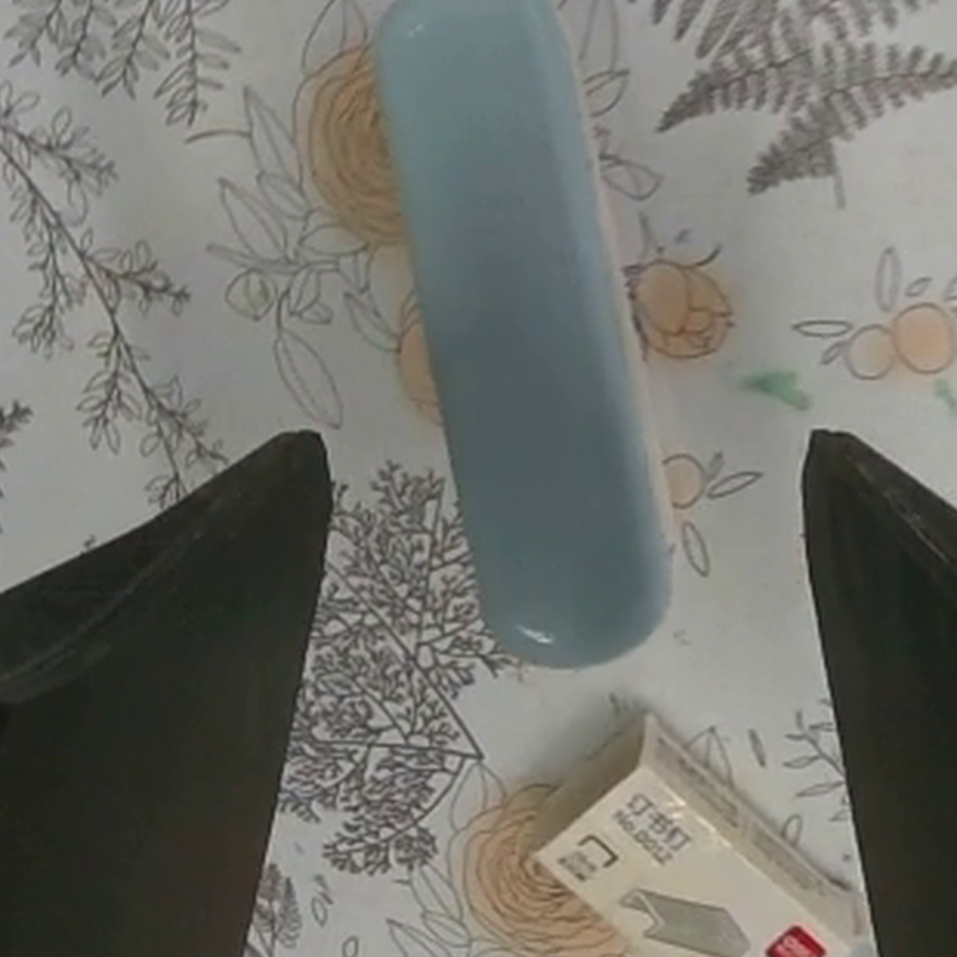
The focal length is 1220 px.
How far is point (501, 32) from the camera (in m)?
0.178
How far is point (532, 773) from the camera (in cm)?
23.7
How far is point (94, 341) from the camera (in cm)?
22.8
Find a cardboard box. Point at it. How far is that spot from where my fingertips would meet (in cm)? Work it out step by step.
Where the fingertips would meet: pixel (564, 457), depth ≈ 14.9 cm
Cardboard box: pixel (646, 835), depth ≈ 21.6 cm
Forward = object depth - fingertip depth = 21.6 - 14.9 = 6.7 cm
Right of the fingertips ≈ 1.4 cm
Down from the fingertips ≈ 7.6 cm
Distance = √(forward² + right² + down²) = √(6.7² + 1.4² + 7.6²) = 10.2 cm
